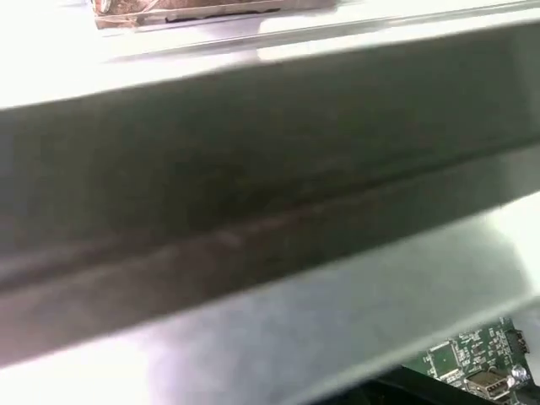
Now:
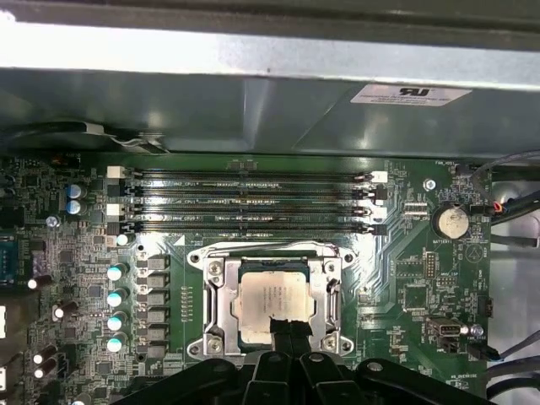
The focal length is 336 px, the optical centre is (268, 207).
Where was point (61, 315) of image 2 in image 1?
out of view
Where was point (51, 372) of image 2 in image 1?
out of view
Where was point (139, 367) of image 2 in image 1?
out of view
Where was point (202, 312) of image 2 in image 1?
out of view
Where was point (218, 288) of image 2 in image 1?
out of view
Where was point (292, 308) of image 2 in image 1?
out of view
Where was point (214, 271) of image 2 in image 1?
out of view
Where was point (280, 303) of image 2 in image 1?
out of view
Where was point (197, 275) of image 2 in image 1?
out of view
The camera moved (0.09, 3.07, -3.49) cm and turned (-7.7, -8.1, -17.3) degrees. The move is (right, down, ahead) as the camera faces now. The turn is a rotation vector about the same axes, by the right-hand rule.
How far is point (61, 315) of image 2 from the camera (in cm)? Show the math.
Same point in image 1: out of view, so can't triangulate
Depth by eye ≈ 18.5 cm
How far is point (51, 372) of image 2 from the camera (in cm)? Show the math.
Same point in image 1: out of view, so can't triangulate
Depth by eye ≈ 19.7 cm
